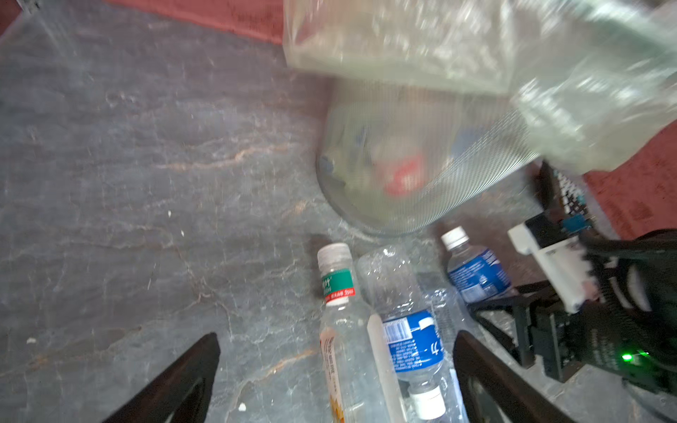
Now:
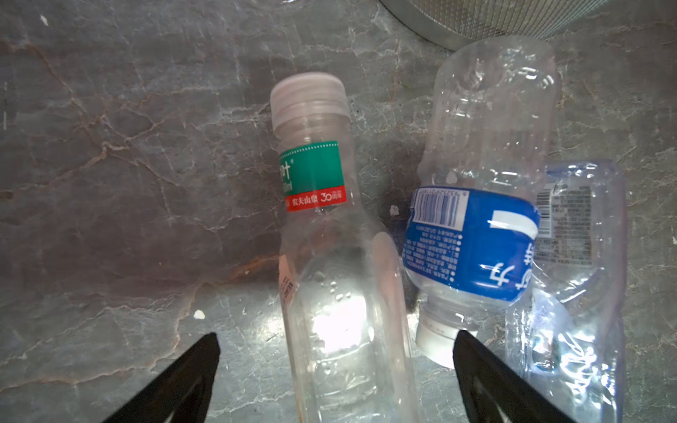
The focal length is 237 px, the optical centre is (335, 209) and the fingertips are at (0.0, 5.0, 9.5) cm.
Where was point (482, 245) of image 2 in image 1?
[422, 339]
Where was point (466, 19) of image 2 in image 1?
[381, 227]
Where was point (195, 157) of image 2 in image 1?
[249, 298]
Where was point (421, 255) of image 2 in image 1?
[401, 360]
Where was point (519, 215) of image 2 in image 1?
[428, 318]
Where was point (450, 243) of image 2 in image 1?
[411, 346]
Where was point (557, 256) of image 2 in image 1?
[444, 339]
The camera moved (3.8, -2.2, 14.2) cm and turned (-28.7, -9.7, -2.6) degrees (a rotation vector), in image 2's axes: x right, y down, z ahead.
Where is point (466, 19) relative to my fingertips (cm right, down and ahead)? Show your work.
Same point in image 1: (381, 227)
Lens distortion: small, but non-square pixels can throw off triangulation
Estimated depth: about 14.5 cm
Right of the camera: about 8.0 cm
Down from the camera: about -10.9 cm
From the fingertips = (right, down, depth) - fingertips = (8.0, -10.9, 14.5) - (0.0, 5.0, 9.5) = (8.0, -15.9, 5.0) cm
Is that point where the fingertips would close? no
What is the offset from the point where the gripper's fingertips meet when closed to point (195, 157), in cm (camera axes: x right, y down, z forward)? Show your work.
Same point in image 1: (249, 298)
Lens distortion: small
Corrected for the turn = (249, 298) rotated by (28.7, 9.7, 2.6) degrees = (295, 171)
Parallax in x = 295 - 195 = 100 px
Pixels from centre = 295 - 335 = -40 px
Depth = (focal length * move right - pixels from centre * move ahead) / parallax = (237 * 3.8 - (-40) * 14.2) / 100 = (900.6 - (-568)) / 100 = 1468.6 / 100 = 14.7 cm
Right of the camera: about -8.7 cm
Down from the camera: about -3.0 cm
From the fingertips = (right, down, depth) - fingertips = (-8.7, -3.0, 14.7) - (0.0, 5.0, 9.5) = (-8.7, -8.0, 5.2) cm
Is that point where the fingertips would close? no
